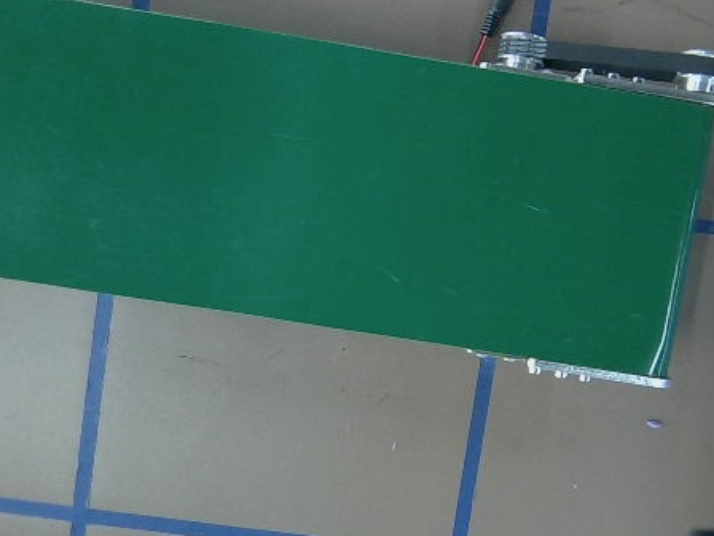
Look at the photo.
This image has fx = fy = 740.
which nearer the spot at pixel x=172, y=495 vs the spot at pixel x=663, y=168: spot at pixel x=663, y=168
which nearer the spot at pixel x=236, y=190 vs the spot at pixel x=169, y=433: spot at pixel x=236, y=190
which nearer the spot at pixel x=308, y=144 vs the spot at pixel x=227, y=501: spot at pixel x=308, y=144
depth of the spot at pixel x=649, y=291 (millimetres): 392
